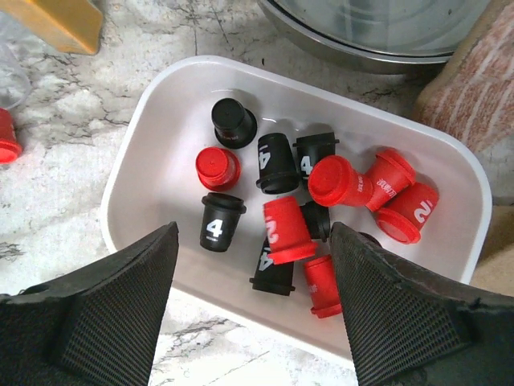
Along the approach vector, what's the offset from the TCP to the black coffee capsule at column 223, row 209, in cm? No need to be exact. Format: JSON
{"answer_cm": 6}
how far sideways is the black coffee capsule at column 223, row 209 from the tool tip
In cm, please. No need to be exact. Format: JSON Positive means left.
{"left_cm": 2}
